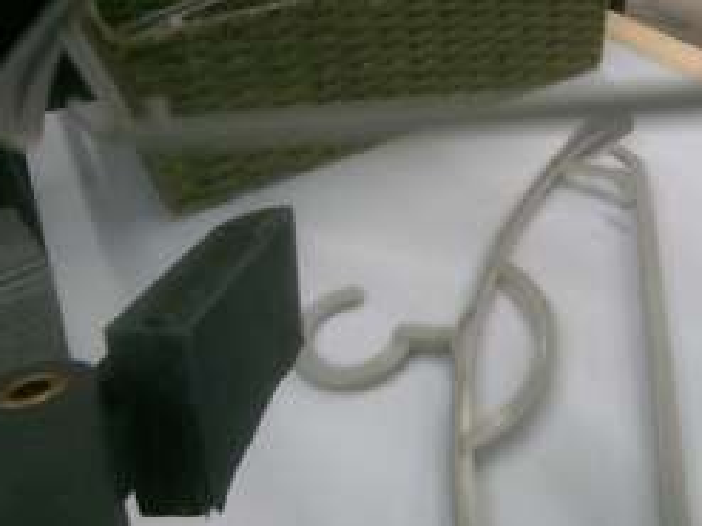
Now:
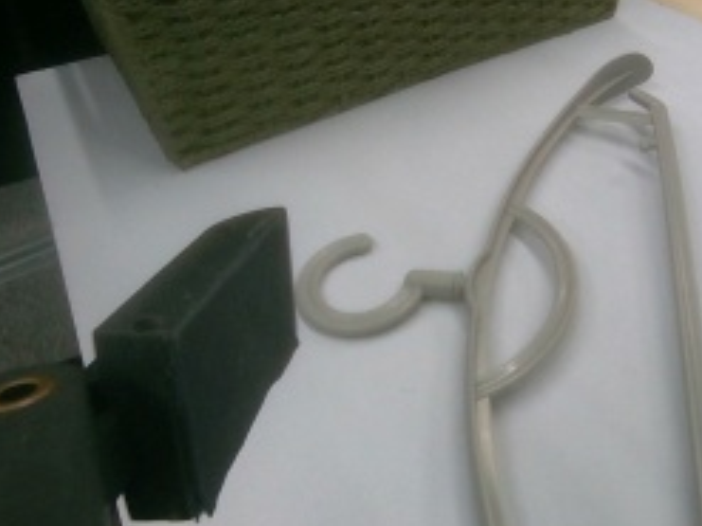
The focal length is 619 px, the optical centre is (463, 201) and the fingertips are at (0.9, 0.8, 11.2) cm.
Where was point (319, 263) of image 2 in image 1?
[312, 315]
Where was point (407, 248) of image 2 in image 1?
[397, 302]
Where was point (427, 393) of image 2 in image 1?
[414, 447]
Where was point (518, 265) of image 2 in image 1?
[502, 319]
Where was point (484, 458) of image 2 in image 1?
[467, 513]
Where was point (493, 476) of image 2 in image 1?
out of view
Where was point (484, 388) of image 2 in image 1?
[468, 443]
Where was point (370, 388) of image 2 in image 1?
[360, 441]
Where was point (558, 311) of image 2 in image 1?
[539, 364]
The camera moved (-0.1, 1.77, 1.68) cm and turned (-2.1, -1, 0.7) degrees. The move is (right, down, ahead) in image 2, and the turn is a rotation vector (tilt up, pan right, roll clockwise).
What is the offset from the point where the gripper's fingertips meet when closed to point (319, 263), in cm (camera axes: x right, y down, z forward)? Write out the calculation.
Match in image 1: (312, 315)
Lens distortion: small
Without the rotation = (312, 315) rotated by (2.1, 1, -0.7) degrees = (326, 293)
Disparity in y = 293 − 263 = 30 px
Pixels from centre = 293 − 201 = 92 px
Depth = (focal length × move down − pixels from centre × move ahead) / disparity = (619 × 1.77 − 92 × 1.68) / 30 = (1095.63 − 154.56) / 30 = 941.07 / 30 = 31.4 cm
Right of the camera = (x − centre x) × depth / focal length = (319 − 463) × 31.4 / 619 = -7.3 cm
Down from the camera = (y − centre y) × depth / focal length = (263 − 201) × 31.4 / 619 = 3.1 cm
Offset = (right, down, depth) − fingertips = (-7.3, 3.1, 31.4) − (0.9, 0.8, 11.2) = (-8.2, 2.3, 20.2) cm
Between the fingers? no
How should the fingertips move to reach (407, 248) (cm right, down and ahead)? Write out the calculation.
Match in image 1: (397, 302)
Lens distortion: small
Without the rotation = (397, 302) rotated by (2.1, 1, -0.7) degrees = (409, 279)
Disparity in y = 279 − 248 = 31 px
Pixels from centre = 279 − 201 = 78 px
Depth = (focal length × move down − pixels from centre × move ahead) / disparity = (619 × 1.77 − 78 × 1.68) / 31 = (1095.63 − 131.04) / 31 = 964.59 / 31 = 31.1 cm
Right of the camera = (x − centre x) × depth / focal length = (407 − 463) × 31.1 / 619 = -2.8 cm
Down from the camera = (y − centre y) × depth / focal length = (248 − 201) × 31.1 / 619 = 2.4 cm
Offset = (right, down, depth) − fingertips = (-2.8, 2.4, 31.1) − (0.9, 0.8, 11.2) = (-3.7, 1.6, 19.9) cm
Between the fingers? no
